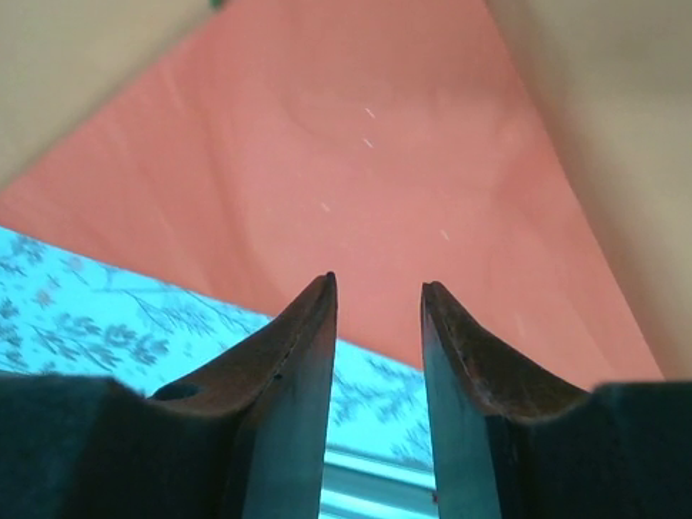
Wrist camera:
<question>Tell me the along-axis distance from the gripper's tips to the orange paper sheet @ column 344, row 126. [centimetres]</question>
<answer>Around 10.8 cm</answer>
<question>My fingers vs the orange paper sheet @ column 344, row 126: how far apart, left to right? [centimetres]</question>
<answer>Left 1.6 cm</answer>
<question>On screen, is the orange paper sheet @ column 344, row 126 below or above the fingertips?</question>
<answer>Above</answer>
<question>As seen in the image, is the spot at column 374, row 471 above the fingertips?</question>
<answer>No</answer>
